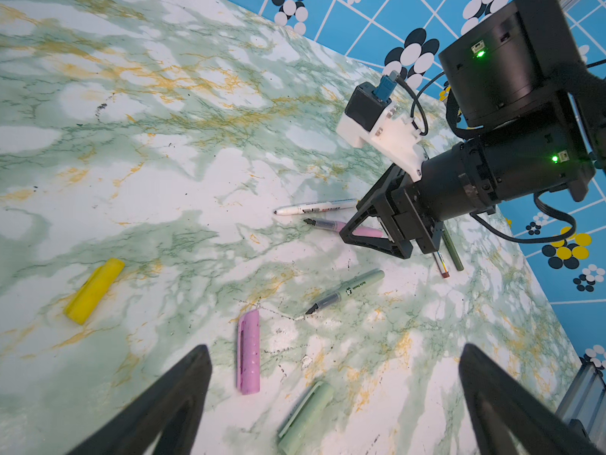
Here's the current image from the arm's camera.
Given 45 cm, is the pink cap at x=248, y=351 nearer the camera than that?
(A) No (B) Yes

B

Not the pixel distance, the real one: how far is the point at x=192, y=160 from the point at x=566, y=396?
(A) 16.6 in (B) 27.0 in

B

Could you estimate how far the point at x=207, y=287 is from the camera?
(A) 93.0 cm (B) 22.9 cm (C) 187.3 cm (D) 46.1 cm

B

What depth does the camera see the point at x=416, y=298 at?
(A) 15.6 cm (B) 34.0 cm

B

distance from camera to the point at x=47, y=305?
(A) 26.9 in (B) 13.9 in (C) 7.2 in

C

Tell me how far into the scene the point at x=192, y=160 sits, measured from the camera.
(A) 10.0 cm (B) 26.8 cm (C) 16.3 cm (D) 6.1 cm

B

